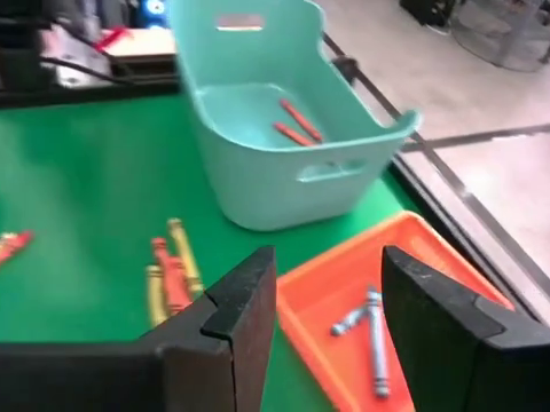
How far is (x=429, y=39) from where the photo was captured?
113.29 inches

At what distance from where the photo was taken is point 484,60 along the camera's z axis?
2775mm

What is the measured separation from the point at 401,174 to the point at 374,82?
2087mm

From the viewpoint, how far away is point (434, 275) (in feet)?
0.273

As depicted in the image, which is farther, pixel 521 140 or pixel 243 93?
pixel 521 140

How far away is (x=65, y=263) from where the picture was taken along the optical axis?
0.314m

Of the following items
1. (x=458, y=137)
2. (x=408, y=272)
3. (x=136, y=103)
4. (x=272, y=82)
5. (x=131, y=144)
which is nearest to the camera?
(x=408, y=272)

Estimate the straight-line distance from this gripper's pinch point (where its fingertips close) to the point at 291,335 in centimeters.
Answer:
18.5

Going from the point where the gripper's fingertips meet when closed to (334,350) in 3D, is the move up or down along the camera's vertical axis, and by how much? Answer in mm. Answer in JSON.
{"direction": "down", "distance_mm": 94}

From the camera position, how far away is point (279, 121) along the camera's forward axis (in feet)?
1.550

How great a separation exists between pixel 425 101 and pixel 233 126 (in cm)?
211.2

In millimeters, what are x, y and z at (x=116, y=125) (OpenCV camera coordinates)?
(-179, -92, 435)

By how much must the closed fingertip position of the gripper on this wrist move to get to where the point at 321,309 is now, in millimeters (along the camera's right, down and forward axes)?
(20, 68, 199)

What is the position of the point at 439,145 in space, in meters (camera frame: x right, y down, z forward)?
(0.890, -0.325, 1.945)

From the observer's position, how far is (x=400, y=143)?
0.307 m

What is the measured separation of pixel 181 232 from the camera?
0.340m

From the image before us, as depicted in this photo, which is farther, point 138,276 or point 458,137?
point 458,137

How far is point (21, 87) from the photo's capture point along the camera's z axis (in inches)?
16.52

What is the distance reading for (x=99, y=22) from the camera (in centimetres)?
51.2

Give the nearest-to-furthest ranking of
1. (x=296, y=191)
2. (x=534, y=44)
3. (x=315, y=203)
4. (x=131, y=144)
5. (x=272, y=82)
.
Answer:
(x=296, y=191)
(x=315, y=203)
(x=131, y=144)
(x=272, y=82)
(x=534, y=44)

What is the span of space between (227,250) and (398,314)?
0.261 m

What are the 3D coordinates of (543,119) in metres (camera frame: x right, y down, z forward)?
(1.759, -0.566, 2.290)

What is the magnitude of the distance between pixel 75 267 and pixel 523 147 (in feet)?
7.875

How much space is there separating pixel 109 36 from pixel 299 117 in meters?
0.280

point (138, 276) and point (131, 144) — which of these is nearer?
point (138, 276)

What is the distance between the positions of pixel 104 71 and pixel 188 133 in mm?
135

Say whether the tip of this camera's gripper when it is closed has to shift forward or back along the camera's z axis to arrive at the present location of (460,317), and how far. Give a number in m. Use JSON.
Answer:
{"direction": "back", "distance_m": 0.044}
